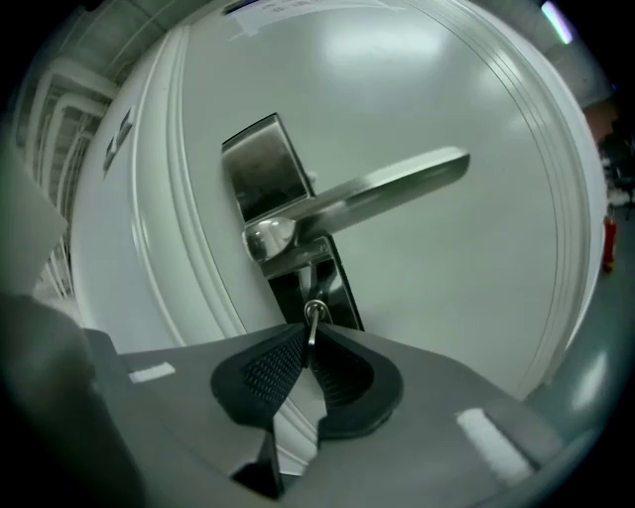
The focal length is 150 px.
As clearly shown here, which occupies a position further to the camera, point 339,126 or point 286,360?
point 339,126

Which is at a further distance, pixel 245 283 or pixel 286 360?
pixel 245 283

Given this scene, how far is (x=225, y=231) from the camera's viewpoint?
141mm

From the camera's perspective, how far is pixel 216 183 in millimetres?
136

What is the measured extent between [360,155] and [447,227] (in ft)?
0.355

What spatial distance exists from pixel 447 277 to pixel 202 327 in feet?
0.918

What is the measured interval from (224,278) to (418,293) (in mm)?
201

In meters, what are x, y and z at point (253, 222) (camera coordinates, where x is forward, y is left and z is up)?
(0.125, 0.055, 0.024)

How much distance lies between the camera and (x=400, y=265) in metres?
0.127

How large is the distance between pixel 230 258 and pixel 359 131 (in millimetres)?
178

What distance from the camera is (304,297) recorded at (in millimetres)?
128

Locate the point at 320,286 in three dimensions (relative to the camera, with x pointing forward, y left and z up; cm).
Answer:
(12.3, -0.4, -3.0)

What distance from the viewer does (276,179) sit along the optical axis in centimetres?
11.8

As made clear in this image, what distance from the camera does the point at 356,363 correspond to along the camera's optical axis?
58 millimetres

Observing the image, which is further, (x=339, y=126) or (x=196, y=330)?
(x=196, y=330)

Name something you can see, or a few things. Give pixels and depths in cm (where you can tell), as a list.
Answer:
- key [314, 315]
- metal lock plate [260, 179]: 12.0 cm
- lever handle [391, 187]: 5.7 cm

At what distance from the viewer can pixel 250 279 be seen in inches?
5.68

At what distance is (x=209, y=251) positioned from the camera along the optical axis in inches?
5.76
